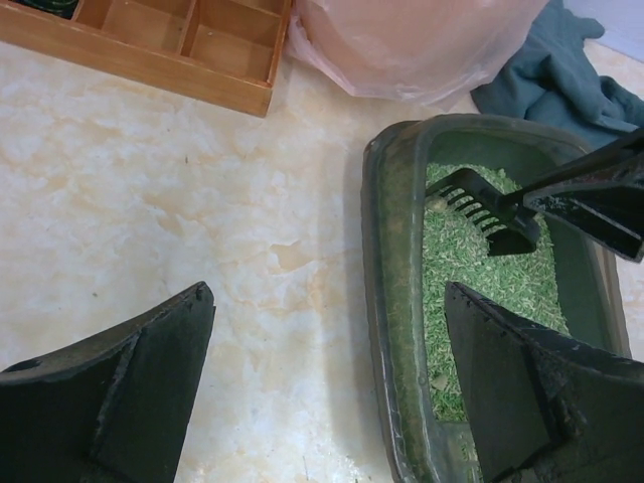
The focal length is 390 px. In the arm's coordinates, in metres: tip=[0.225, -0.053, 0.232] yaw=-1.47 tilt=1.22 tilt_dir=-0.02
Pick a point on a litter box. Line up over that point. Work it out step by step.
Litter box: pixel (428, 450)
Where the gripper would land: (256, 339)
Gap right in the image ≈ 0.120 m
Gap up in the image ≈ -0.082 m
Image right, in the arm's axes = (cos(yaw), sin(yaw)) = (cos(-1.47), sin(-1.47)) = (0.101, -0.995)
Image up, in the arm's axes = (-sin(yaw), cos(yaw)) = (0.995, 0.101)
Move = gap right · image right + gap up · image up = 0.120 · (0.101, -0.995) + (-0.082) · (0.995, 0.101) = (-0.069, -0.128) m
Target = tip + move = (0.225, -0.053) + (-0.069, -0.128) = (0.156, -0.181) m
Distance to move = √((-0.069)² + (-0.128)²) = 0.145 m
Lined up before the move (within 0.02 m)? 0.145 ≥ 0.02, so no
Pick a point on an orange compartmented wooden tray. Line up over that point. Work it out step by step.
Orange compartmented wooden tray: pixel (211, 50)
Where the gripper would land: (256, 339)
Gap right in the image ≈ -0.067 m
Gap up in the image ≈ 0.290 m
Image right, in the arm's axes = (cos(yaw), sin(yaw)) = (cos(-1.47), sin(-1.47)) = (0.101, -0.995)
Image up, in the arm's axes = (-sin(yaw), cos(yaw)) = (0.995, 0.101)
Move = gap right · image right + gap up · image up = -0.067 · (0.101, -0.995) + 0.290 · (0.995, 0.101) = (0.282, 0.096) m
Target = tip + move = (0.225, -0.053) + (0.282, 0.096) = (0.507, 0.043) m
Distance to move = √(0.282² + 0.096²) = 0.298 m
Lined up before the move (within 0.02 m)? 0.298 ≥ 0.02, so no
